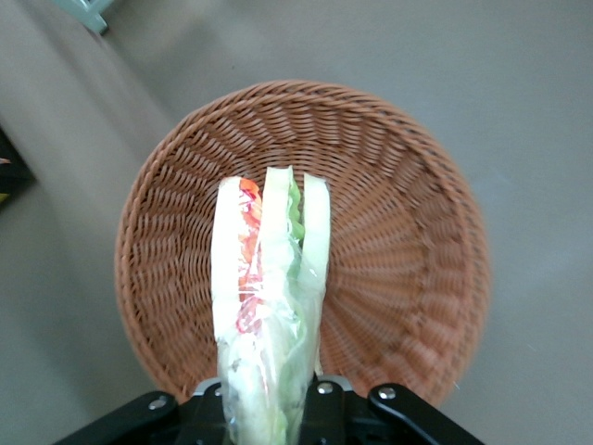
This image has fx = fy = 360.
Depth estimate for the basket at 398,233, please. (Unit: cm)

30.8 cm

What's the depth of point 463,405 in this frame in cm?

32.1 cm

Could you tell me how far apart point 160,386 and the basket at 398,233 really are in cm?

23.7 cm

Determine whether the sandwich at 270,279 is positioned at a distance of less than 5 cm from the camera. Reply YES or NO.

NO

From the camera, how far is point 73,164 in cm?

35.9 cm

